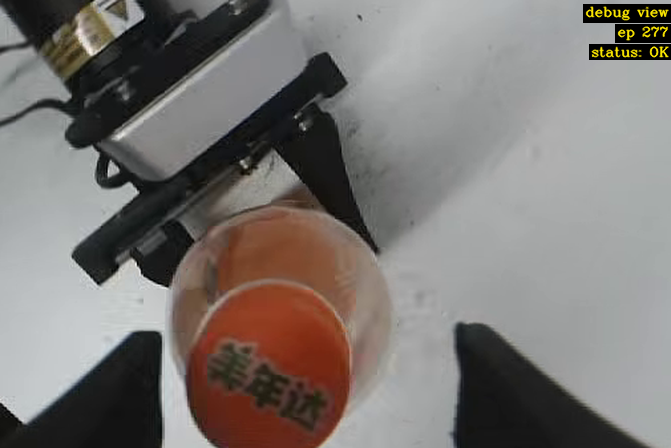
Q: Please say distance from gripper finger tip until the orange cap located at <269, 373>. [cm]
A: 1.7
